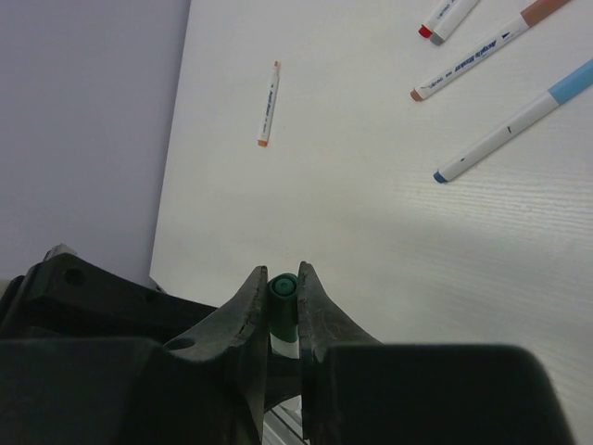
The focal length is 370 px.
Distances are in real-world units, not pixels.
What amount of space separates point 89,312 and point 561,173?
27.1 cm

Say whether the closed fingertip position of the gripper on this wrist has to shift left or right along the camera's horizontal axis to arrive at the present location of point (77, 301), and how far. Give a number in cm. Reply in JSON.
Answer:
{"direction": "left", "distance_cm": 8.0}

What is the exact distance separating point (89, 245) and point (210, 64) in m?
0.424

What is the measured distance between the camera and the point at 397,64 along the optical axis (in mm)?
335

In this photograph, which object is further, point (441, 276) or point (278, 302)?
point (441, 276)

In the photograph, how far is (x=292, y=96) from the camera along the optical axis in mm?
454

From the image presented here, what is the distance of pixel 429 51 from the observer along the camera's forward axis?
309 mm

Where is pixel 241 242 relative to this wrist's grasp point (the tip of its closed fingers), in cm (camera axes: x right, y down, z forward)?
(-7.5, 0.5, 36.6)

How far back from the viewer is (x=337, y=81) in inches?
15.53

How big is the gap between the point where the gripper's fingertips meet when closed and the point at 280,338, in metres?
0.027

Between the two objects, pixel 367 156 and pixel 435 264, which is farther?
pixel 367 156

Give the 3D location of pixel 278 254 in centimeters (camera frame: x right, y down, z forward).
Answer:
(-2.4, 3.6, 44.8)

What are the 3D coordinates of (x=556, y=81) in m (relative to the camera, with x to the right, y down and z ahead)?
(0.168, -0.093, 0.235)

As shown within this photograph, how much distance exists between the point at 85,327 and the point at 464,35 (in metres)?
0.322

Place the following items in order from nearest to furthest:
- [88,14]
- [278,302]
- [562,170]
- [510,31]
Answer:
[278,302], [562,170], [510,31], [88,14]

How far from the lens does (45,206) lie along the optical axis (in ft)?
2.182

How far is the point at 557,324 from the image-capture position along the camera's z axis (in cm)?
22.2

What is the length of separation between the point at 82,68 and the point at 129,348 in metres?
0.788

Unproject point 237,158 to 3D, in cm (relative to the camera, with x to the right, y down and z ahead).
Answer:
(-9.0, -9.8, 54.4)

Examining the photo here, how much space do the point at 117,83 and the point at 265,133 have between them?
399 millimetres

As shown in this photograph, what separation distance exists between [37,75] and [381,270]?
66.9cm

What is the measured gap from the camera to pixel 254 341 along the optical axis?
8.4 cm

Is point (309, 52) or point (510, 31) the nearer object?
point (510, 31)

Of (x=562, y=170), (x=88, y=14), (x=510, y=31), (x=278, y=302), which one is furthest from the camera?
(x=88, y=14)

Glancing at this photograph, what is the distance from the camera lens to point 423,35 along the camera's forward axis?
31.2cm

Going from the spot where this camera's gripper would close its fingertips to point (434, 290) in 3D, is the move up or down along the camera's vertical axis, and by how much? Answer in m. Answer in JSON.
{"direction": "down", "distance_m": 0.032}

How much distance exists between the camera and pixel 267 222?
1.546ft
